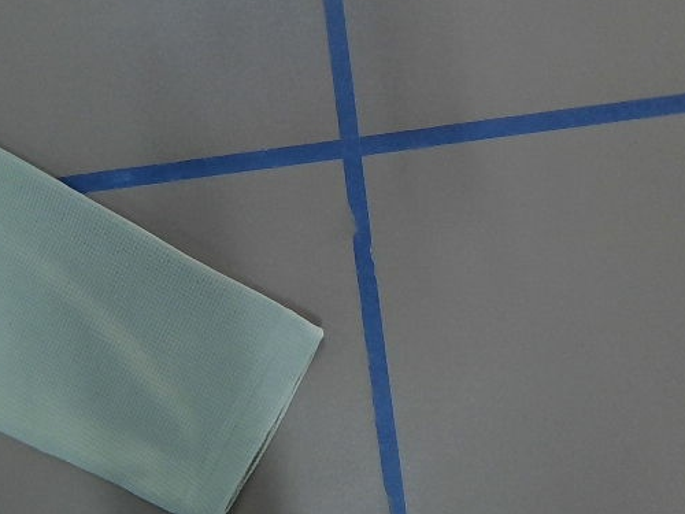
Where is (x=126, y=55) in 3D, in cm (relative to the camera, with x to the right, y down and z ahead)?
(-11.4, -10.7, 33.0)

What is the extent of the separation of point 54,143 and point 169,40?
3.23 inches

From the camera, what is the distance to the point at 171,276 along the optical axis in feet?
1.094

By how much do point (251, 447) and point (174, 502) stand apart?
5.1 centimetres

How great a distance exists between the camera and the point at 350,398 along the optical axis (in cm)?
34.0

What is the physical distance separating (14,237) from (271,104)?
154 millimetres

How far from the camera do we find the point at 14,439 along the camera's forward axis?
1.090 ft

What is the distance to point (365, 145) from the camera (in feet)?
1.104

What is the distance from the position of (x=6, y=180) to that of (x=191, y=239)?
0.337 ft

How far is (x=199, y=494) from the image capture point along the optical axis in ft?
1.106

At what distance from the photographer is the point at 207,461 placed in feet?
1.105

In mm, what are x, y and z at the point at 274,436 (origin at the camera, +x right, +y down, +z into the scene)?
(-36, 96, 338)

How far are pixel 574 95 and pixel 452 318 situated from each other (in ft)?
0.442

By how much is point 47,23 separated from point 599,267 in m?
0.320

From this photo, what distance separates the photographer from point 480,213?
0.340 metres

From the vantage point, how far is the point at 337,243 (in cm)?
33.7

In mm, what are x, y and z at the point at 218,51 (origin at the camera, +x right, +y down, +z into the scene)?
(-66, -109, 332)

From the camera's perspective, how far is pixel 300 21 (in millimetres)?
333
